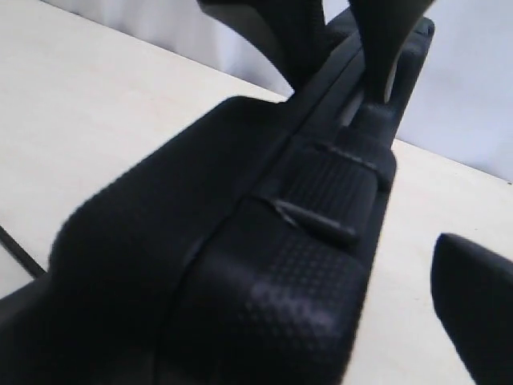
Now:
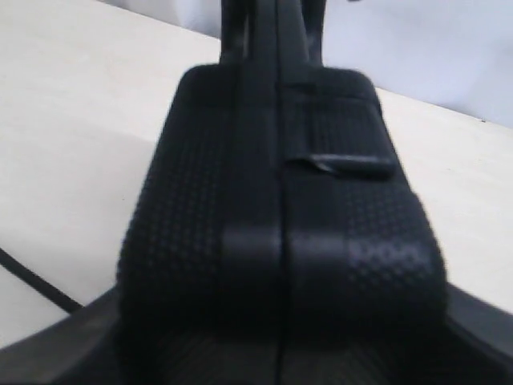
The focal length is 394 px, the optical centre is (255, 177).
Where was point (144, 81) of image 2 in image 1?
[184, 119]
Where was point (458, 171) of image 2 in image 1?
[483, 231]
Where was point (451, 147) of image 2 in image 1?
[476, 207]
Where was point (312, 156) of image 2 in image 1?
moved
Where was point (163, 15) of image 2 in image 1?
[206, 59]
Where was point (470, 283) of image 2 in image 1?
hidden
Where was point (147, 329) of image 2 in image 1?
on the gripper
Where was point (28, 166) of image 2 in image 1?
[74, 190]
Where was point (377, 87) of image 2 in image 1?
[404, 141]
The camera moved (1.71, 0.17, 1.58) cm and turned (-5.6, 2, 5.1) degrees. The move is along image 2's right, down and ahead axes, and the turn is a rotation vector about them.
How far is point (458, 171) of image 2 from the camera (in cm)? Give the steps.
Match in image 1: (483, 231)
Lens distortion: small
Without the rotation = (483, 231) rotated by (5.6, -2, -5.1) degrees = (466, 172)
Disparity in x = 466 - 458 = 8 px, too small to triangulate
Depth by eye: about 54.3 cm
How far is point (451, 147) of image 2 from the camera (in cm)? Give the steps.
Match in image 1: (476, 207)
Lens distortion: small
Without the rotation = (476, 207) rotated by (5.6, -2, -5.1) degrees = (458, 150)
Disparity in x = 458 - 451 = 7 px, too small to triangulate
Depth by eye: about 58.4 cm
